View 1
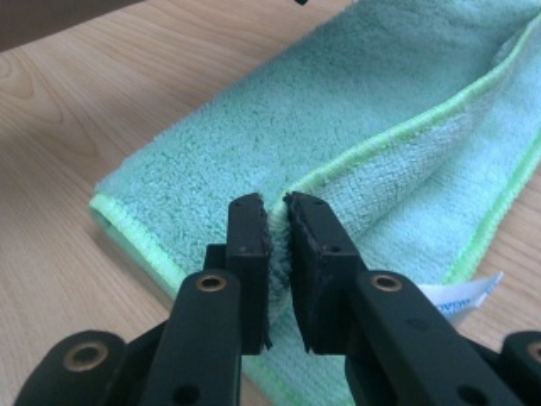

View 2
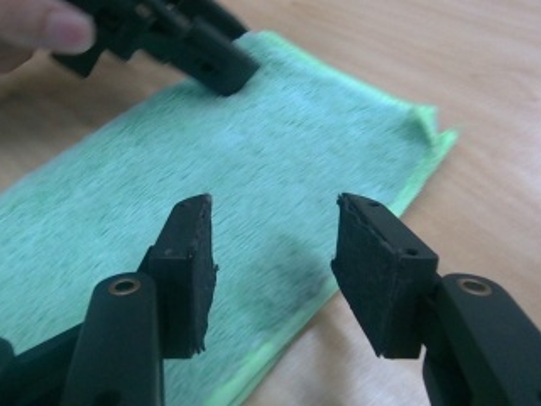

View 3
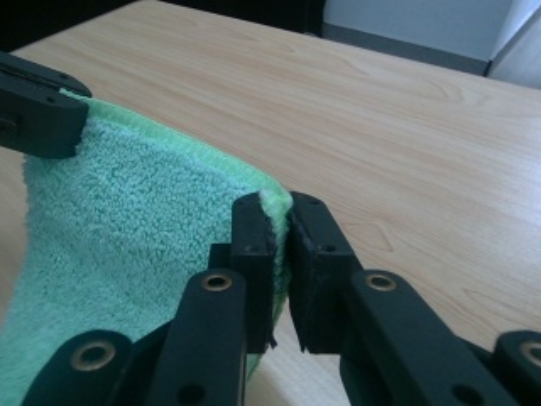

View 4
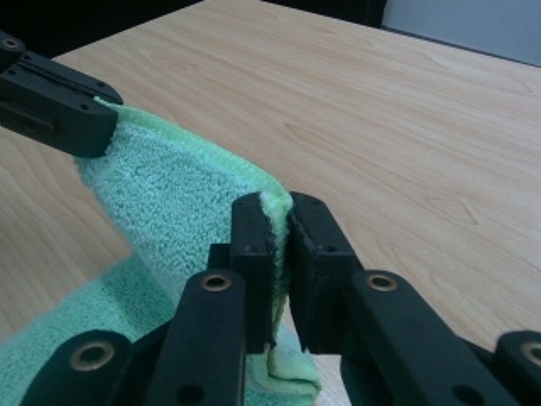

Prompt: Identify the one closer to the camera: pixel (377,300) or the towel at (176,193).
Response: pixel (377,300)

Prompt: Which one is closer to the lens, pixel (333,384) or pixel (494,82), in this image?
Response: pixel (333,384)

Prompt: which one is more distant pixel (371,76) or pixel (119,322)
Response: pixel (371,76)

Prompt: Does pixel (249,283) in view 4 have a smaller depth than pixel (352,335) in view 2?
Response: yes

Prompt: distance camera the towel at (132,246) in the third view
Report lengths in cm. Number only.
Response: 10.6

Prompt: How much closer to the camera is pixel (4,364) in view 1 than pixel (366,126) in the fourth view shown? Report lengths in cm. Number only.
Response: 18.6

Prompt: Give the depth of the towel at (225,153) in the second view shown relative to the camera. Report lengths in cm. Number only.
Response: 16.3

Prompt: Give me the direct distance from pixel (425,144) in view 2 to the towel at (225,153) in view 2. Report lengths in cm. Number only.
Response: 8.8

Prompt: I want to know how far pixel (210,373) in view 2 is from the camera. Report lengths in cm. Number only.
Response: 11.4

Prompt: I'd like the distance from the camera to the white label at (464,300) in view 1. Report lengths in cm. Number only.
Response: 10.5

